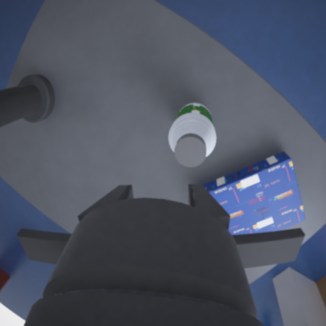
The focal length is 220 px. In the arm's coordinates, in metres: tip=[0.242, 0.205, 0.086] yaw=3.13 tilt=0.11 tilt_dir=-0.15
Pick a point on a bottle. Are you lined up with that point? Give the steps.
Bottle: pixel (191, 142)
Spot straight below the gripper: (174, 150)
Gap right in the picture ≈ 0.015 m
Gap up in the picture ≈ 0.008 m
Picture right, in the arm's axes = (cos(yaw), sin(yaw)) = (cos(3.13), sin(3.13)) = (-1.000, 0.012)
Picture up, in the arm's axes = (-sin(yaw), cos(yaw)) = (-0.012, -1.000)
Move = gap right · picture right + gap up · picture up = 0.015 · (-1.000, 0.012) + 0.008 · (-0.012, -1.000) = (-0.015, -0.008) m
New position = tip + move = (0.242, 0.205) + (-0.015, -0.008) = (0.227, 0.197) m
Distance to move = √((-0.015)² + (-0.008)²) = 0.017 m
Lined up (within 0.02 m)? 0.017 < 0.02, so yes
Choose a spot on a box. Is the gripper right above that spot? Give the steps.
Box: pixel (260, 196)
Spot straight below the gripper: (174, 150)
Gap right in the picture ≈ 0.125 m
Gap up in the picture ≈ -0.118 m
Picture right, in the arm's axes = (cos(yaw), sin(yaw)) = (cos(3.13), sin(3.13)) = (-1.000, 0.012)
Picture up, in the arm's axes = (-sin(yaw), cos(yaw)) = (-0.012, -1.000)
Move = gap right · picture right + gap up · picture up = 0.125 · (-1.000, 0.012) + (-0.118) · (-0.012, -1.000) = (-0.124, 0.119) m
New position = tip + move = (0.242, 0.205) + (-0.124, 0.119) = (0.118, 0.324) m
Distance to move = √((-0.124)² + 0.119²) = 0.172 m
Lined up (within 0.02 m)? 0.172 ≥ 0.02, so no
